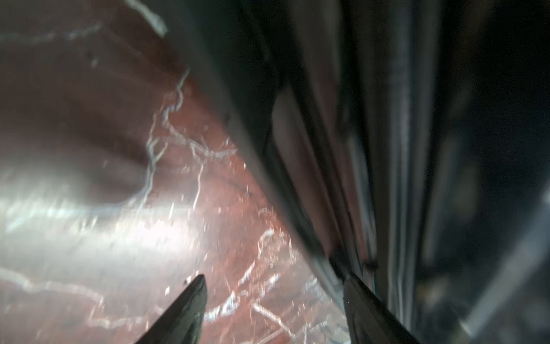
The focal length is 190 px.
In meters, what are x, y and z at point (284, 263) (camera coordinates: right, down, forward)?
(0.011, 0.099, 0.225)

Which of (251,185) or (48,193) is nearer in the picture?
(48,193)

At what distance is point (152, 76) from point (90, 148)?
0.045 m

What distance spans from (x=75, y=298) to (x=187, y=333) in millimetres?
84

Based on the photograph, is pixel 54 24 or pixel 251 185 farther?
pixel 251 185

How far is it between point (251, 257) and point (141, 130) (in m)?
0.137

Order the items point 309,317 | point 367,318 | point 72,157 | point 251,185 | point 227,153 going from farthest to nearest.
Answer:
point 309,317 > point 251,185 > point 227,153 > point 72,157 > point 367,318

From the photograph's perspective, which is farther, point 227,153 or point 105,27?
point 227,153

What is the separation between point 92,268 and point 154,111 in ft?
0.296

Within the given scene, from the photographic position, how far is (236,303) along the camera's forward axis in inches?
7.62

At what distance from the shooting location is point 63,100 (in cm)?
8.5

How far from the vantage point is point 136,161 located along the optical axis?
10.8 cm

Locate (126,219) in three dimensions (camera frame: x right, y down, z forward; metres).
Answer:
(-0.086, 0.026, 0.113)

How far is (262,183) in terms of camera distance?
16.8cm

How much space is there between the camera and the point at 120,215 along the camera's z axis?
11.1cm

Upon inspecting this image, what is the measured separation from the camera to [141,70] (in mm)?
98

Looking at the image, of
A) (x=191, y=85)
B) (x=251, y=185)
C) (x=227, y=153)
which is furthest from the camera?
(x=251, y=185)

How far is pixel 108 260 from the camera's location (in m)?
0.114

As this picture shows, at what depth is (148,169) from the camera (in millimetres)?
113

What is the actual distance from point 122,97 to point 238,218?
108 mm

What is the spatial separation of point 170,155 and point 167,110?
0.080 ft

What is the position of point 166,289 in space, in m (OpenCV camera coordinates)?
(-0.079, 0.080, 0.142)

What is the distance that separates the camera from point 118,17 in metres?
0.088
